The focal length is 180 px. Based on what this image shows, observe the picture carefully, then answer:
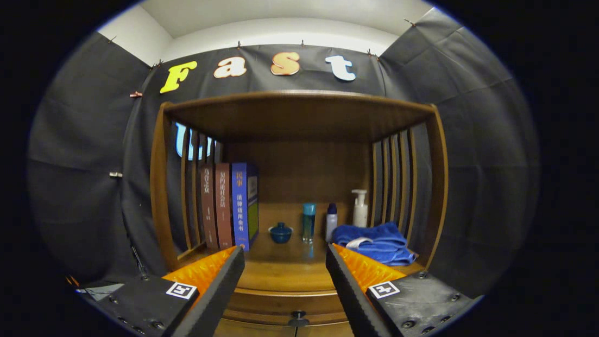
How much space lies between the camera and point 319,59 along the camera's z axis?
41.04 inches

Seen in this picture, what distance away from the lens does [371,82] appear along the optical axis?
40.83 inches

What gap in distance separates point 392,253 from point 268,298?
263 mm

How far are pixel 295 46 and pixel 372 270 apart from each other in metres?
1.516

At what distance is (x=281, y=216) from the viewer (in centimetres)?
57.8

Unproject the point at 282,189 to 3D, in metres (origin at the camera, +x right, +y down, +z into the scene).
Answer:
(-0.056, 0.081, 0.588)

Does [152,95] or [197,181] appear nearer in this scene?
[197,181]

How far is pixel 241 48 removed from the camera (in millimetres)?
1018

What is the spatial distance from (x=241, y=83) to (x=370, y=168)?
935 millimetres

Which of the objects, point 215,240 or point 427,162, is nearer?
point 215,240

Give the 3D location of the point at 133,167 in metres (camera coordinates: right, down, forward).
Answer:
(-1.085, -0.023, 0.791)

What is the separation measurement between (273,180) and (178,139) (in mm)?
720

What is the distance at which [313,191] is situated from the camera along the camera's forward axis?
0.592 metres

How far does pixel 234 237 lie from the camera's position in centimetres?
41.0

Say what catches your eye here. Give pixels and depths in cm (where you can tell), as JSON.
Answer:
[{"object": "folded blue towel", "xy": [377, 242], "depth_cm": 32.5}, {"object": "dark round knob", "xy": [298, 316]}, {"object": "desk", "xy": [282, 269], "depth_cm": 31.9}, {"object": "small bowl", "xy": [280, 233], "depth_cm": 46.6}, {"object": "brown wooden cabinet", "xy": [292, 120], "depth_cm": 38.1}, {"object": "pump bottle", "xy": [359, 208], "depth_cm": 50.3}]

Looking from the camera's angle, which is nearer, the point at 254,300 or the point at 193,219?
the point at 254,300

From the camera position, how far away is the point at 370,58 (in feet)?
3.617

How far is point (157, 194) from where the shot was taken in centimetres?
23.9
